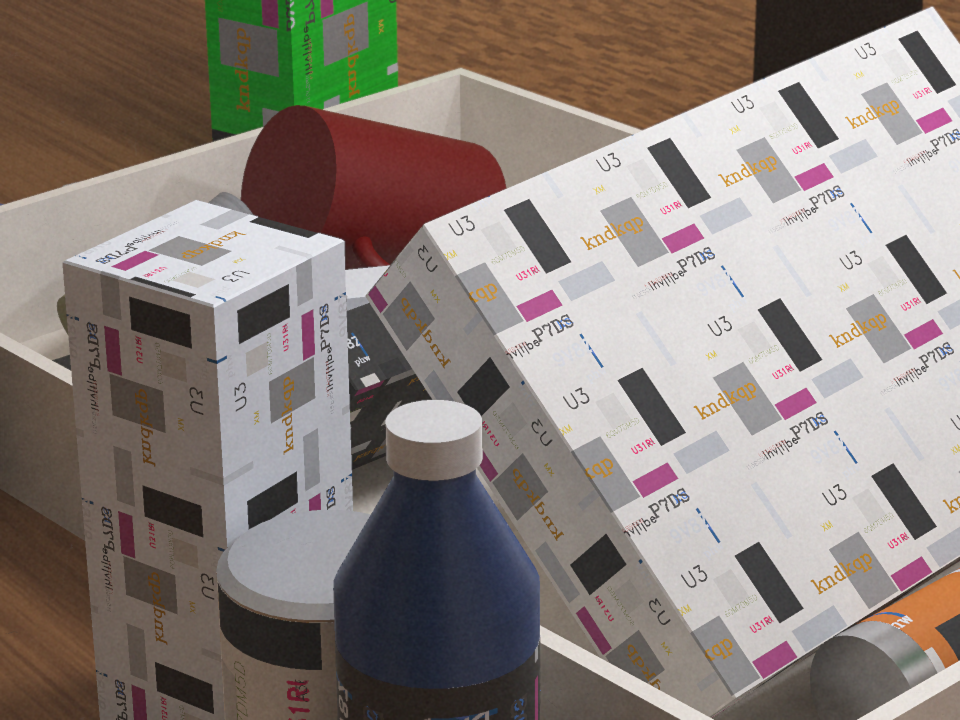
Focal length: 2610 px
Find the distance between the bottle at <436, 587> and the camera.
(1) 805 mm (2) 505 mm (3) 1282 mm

(1)

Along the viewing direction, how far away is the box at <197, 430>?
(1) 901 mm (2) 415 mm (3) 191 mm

(1)

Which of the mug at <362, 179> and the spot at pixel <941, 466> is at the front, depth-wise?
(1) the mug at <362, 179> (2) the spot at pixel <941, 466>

(2)

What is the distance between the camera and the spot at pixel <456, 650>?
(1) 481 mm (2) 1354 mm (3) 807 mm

(3)

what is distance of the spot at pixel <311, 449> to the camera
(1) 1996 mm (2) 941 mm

(2)

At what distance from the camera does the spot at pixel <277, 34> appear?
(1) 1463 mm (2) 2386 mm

(1)

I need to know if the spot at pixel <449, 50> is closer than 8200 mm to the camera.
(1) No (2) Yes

(2)

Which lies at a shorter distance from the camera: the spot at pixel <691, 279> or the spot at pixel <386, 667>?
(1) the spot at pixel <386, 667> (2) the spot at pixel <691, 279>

(1)

